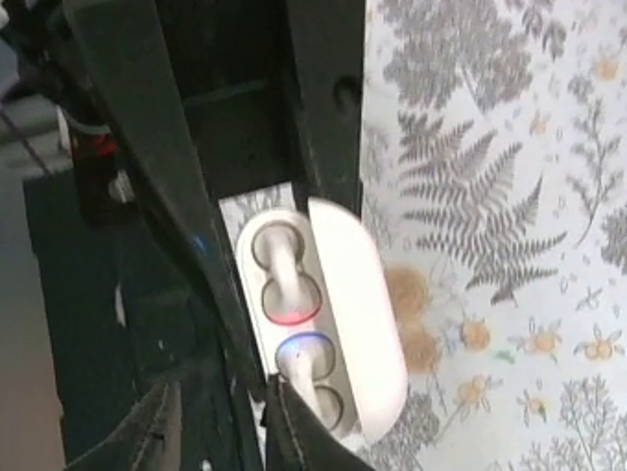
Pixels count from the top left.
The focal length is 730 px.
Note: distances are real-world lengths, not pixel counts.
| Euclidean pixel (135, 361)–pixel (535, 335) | 27 cm. |
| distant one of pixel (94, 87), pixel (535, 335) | Pixel (535, 335). |
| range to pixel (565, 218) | 52 cm. |
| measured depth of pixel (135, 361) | 49 cm. |
